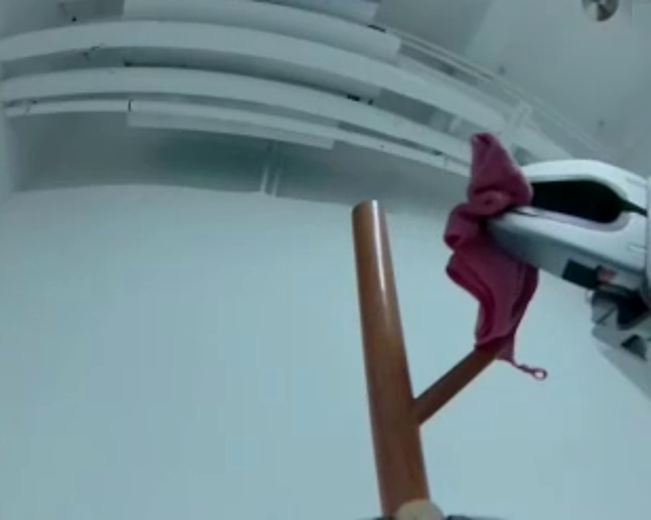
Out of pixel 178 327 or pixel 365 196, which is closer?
pixel 178 327

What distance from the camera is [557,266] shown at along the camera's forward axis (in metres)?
0.164

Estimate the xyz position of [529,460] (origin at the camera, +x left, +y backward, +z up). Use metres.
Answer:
(-0.656, -0.744, -0.626)

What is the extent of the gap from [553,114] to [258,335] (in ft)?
6.430

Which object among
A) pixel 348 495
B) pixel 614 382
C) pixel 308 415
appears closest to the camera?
pixel 348 495

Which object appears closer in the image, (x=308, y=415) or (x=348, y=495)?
(x=348, y=495)

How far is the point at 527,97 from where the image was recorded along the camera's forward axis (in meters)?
1.535

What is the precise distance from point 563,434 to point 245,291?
125.5cm

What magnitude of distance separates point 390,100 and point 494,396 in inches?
51.19

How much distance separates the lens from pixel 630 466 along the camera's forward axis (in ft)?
2.489

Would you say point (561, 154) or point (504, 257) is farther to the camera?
point (561, 154)

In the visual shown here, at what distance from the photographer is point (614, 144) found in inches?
65.65

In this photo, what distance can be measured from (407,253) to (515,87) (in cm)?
112.6

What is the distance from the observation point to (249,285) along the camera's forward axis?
3.392 ft

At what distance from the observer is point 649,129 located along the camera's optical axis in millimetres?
1400

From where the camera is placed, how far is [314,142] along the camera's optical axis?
4.615 feet

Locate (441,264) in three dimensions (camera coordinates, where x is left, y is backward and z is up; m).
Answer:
(-0.499, -1.350, -0.002)

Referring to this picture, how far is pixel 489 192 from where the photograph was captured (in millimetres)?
183

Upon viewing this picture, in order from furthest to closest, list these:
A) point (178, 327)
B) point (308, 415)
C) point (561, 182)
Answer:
point (178, 327) → point (308, 415) → point (561, 182)

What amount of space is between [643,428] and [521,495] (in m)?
1.033

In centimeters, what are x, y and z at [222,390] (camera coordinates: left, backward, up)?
(27.6, -77.1, -31.6)

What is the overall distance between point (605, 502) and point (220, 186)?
1.996 m

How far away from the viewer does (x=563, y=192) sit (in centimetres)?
19.2
